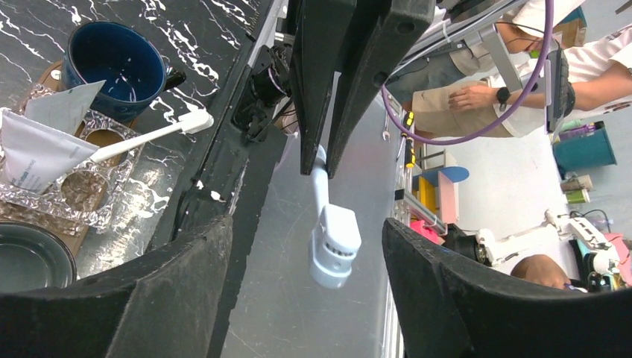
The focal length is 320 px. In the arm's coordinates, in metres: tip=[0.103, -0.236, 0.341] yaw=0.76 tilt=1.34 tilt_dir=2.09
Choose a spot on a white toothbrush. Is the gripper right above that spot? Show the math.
White toothbrush: pixel (196, 121)
Where the gripper would land: (103, 268)
Error right in the image ≈ 0.009 m
Error up in the image ≈ 0.124 m
Image right, in the arm's axes = (cos(yaw), sin(yaw)) = (cos(0.76), sin(0.76)) = (0.725, 0.689)
Image up, in the arm's axes = (-sin(yaw), cos(yaw)) = (-0.689, 0.725)
Move = error right × image right + error up × image up = 0.009 × (0.725, 0.689) + 0.124 × (-0.689, 0.725) = (-0.079, 0.096) m
Target = tip + move = (0.103, -0.236) + (-0.079, 0.096) = (0.024, -0.140) m
Distance to move = √((-0.079)² + 0.096²) = 0.124 m
Lined up (within 0.02 m)? 0.124 ≥ 0.02, so no
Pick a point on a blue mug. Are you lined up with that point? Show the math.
Blue mug: pixel (110, 55)
Where the gripper would land: (103, 268)
Error right in the image ≈ -0.057 m (as if seen from straight overhead; perspective puts the point's pixel right of the landing spot)
Error up in the image ≈ 0.226 m
Image right, in the arm's axes = (cos(yaw), sin(yaw)) = (cos(0.76), sin(0.76)) = (0.725, 0.689)
Image up, in the arm's axes = (-sin(yaw), cos(yaw)) = (-0.689, 0.725)
Move = error right × image right + error up × image up = -0.057 × (0.725, 0.689) + 0.226 × (-0.689, 0.725) = (-0.197, 0.125) m
Target = tip + move = (0.103, -0.236) + (-0.197, 0.125) = (-0.094, -0.111) m
Distance to move = √((-0.197)² + 0.125²) = 0.233 m
Lined up (within 0.02 m)? 0.233 ≥ 0.02, so no
